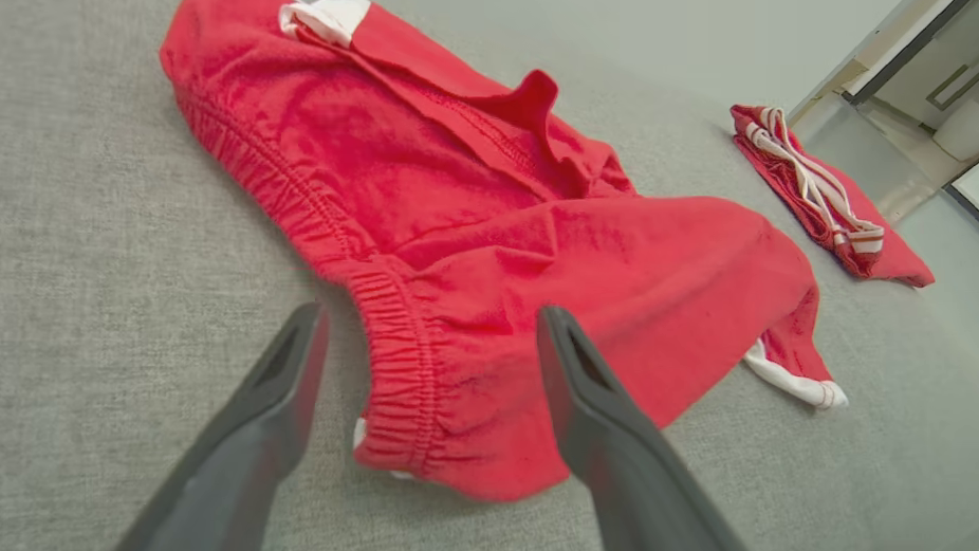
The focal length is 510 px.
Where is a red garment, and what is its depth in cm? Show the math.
Pixel: (836, 213)
Edge pixels: (744, 106), (892, 278)
Size in pixels = √((892 − 744)² + (278 − 106)²) = 227 px
True size ≈ 20.0 cm
Distance = focal length × true size ÷ size in pixels = 510 × 20.0 ÷ 227 = 44.9 cm
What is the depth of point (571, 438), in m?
0.082
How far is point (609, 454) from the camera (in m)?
0.073
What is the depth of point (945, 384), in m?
0.379
